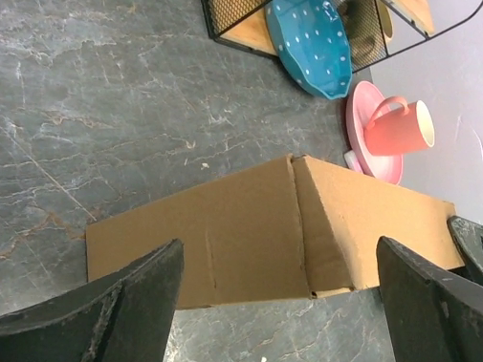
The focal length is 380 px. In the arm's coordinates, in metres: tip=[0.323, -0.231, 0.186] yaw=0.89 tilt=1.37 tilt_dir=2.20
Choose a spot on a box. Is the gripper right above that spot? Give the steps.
Box: pixel (289, 227)
Where the gripper would land: (76, 287)
Offset right in the picture ≈ 0.009 m
Offset up in the picture ≈ 0.010 m
Picture right, in the arm's axes = (cos(yaw), sin(yaw)) = (cos(0.89), sin(0.89)) = (0.629, 0.777)
Picture up, in the arm's axes = (-sin(yaw), cos(yaw)) = (-0.777, 0.629)
Move = offset right × picture right + offset up × picture up = 0.009 × (0.629, 0.777) + 0.010 × (-0.777, 0.629) = (-0.002, 0.013) m
Goal = tip + move = (0.323, -0.231) + (-0.002, 0.013) = (0.321, -0.218) m
Length of the move = √((-0.002)² + 0.013²) = 0.013 m
Lined up (within 0.02 m)? 0.013 < 0.02, so yes
